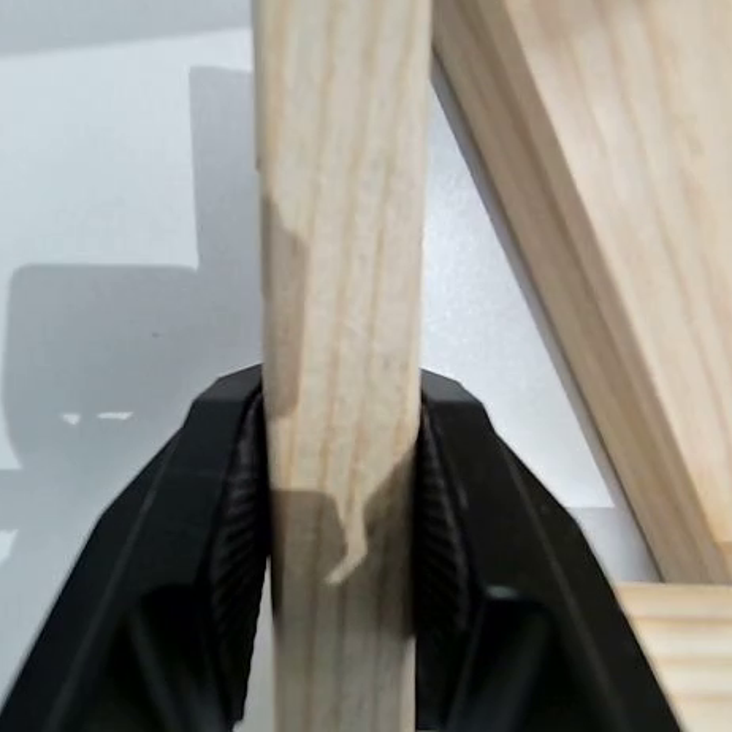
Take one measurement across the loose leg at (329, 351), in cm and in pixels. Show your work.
Actual span: about 2.2 cm
Endpoints: (265, 351), (419, 351)
Apparent span = 419 - 265 = 154 px
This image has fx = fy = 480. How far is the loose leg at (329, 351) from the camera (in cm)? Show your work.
Depth = focal length * actual span / apparent span = 480 * 2.2 / 154 = 6.9 cm
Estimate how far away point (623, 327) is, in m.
0.104
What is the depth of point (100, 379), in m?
0.116
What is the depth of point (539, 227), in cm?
11.3
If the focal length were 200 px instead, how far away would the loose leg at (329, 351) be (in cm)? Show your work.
Depth = focal length * actual span / apparent span = 200 * 2.2 / 154 = 2.9 cm
